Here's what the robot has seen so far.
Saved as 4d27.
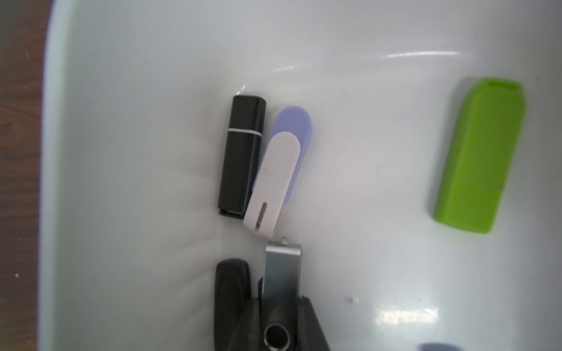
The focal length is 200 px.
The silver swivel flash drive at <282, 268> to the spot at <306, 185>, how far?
The distance is about 3.9 cm.
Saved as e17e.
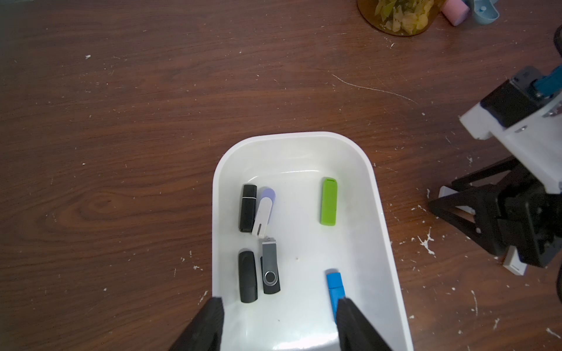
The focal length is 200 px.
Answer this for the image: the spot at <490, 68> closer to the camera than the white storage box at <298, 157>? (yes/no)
no
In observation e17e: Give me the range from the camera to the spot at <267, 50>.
Depth: 33.1 cm.
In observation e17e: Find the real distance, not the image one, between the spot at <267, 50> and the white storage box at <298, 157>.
Best guess: 20.1 cm.
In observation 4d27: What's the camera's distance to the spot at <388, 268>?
It's 9.5 cm away.
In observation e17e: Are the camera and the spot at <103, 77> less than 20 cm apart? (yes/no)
no
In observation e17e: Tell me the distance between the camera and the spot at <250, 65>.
Depth: 32.2 cm.
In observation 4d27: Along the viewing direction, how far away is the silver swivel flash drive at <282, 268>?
Depth: 8.8 cm.
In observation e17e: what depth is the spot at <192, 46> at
Around 32.8 cm.
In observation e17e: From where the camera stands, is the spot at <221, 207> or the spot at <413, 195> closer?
That's the spot at <221, 207>.
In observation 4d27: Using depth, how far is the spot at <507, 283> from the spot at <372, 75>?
That's roughly 10.6 cm.
